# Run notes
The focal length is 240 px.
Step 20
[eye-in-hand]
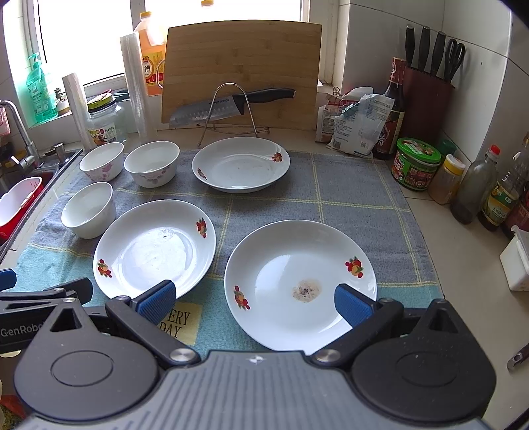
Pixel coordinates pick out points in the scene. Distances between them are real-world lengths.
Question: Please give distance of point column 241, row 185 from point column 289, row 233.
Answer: ~149 mm

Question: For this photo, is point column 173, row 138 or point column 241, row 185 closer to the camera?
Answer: Point column 241, row 185 is closer to the camera.

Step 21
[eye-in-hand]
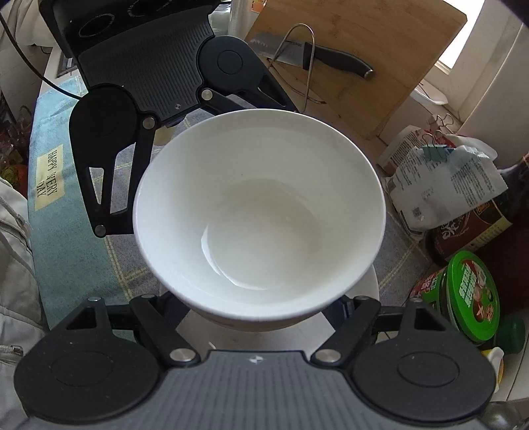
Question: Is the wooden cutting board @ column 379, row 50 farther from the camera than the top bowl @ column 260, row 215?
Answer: yes

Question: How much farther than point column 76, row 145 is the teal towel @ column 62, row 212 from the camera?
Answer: That's about 131 mm.

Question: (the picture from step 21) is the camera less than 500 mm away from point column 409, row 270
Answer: yes

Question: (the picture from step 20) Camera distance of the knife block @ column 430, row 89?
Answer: It's about 373 mm away.

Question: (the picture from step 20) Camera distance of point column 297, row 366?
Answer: That's 52 mm.

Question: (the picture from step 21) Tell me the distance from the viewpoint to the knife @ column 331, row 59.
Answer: It's 278 mm away.

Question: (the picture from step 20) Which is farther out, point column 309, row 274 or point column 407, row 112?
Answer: Point column 407, row 112 lies farther out.

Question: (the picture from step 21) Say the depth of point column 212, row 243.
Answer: I'd estimate 132 mm.

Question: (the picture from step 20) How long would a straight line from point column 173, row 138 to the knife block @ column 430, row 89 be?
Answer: Close to 633 mm.

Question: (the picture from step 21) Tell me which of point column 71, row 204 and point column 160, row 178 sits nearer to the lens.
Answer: Point column 160, row 178 sits closer.

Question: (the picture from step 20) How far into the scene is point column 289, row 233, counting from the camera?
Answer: Close to 332 mm.

